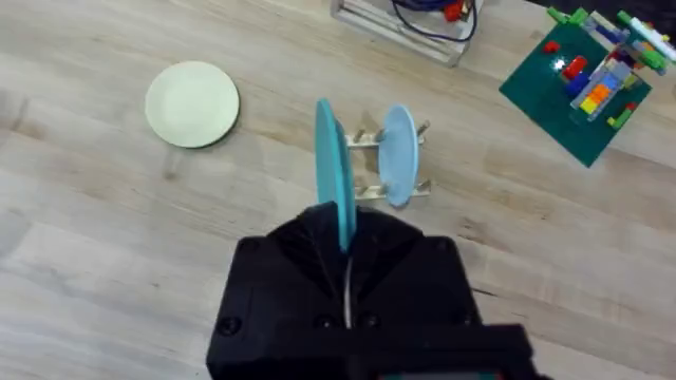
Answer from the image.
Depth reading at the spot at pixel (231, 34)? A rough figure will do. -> 516mm
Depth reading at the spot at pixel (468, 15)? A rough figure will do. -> 502mm
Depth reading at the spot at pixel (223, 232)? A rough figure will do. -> 469mm
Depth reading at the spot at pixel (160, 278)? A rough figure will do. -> 454mm
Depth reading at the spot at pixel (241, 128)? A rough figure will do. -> 494mm
